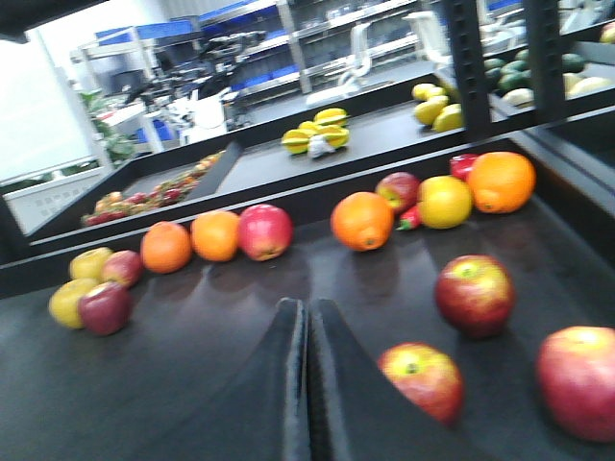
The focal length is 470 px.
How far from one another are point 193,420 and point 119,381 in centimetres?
63.7

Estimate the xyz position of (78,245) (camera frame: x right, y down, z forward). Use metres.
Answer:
(-0.525, 0.064, 1.114)

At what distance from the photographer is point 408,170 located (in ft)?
2.880

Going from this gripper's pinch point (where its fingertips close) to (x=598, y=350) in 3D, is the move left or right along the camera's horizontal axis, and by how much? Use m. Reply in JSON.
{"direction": "right", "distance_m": 0.210}

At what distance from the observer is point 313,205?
918 mm

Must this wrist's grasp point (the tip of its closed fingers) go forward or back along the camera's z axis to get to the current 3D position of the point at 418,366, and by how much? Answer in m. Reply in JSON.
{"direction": "forward", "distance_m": 0.264}

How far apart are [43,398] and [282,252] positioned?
41.4cm

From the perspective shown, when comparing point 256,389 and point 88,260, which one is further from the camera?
point 88,260

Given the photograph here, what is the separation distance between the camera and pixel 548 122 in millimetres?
852

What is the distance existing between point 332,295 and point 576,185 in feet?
1.143

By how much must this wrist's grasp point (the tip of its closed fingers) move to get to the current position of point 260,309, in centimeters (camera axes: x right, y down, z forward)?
(-6.3, 10.4, 57.1)

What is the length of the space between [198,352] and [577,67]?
1222mm

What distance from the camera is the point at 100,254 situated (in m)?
0.936

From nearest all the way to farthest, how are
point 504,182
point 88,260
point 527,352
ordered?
point 527,352
point 504,182
point 88,260

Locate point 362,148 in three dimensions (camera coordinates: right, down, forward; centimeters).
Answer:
(15.8, -18.8, 128.3)

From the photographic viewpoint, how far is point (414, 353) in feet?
1.298

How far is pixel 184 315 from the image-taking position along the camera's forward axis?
74.5cm

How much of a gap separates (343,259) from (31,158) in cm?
140.4

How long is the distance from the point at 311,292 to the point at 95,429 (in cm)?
31.8

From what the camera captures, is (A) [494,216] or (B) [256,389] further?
(A) [494,216]

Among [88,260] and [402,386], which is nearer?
[402,386]

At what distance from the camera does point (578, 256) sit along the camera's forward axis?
0.577 metres

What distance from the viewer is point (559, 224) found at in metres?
0.661

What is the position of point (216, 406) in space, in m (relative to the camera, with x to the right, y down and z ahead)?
(-0.013, 0.029, 0.074)

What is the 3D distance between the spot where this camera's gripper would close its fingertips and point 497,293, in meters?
0.377

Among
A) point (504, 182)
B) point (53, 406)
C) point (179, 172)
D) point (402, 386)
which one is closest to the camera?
point (402, 386)

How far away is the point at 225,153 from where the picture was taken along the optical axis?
1555 mm
